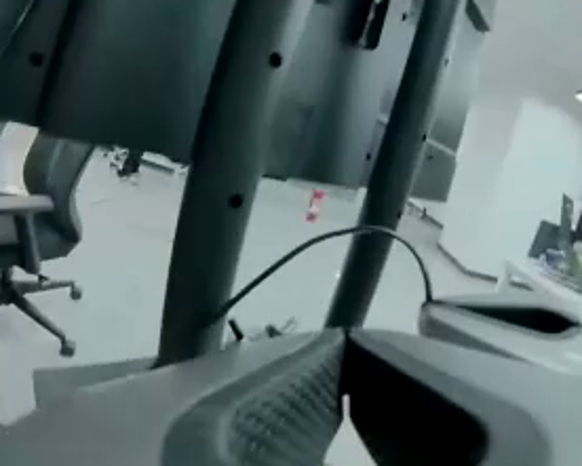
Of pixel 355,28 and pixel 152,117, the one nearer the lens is pixel 152,117.
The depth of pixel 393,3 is 33.2 centimeters.
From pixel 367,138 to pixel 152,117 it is 27.2 centimeters.
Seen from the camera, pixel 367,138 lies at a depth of 39.8 centimeters.
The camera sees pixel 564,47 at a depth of 215.7 centimeters.
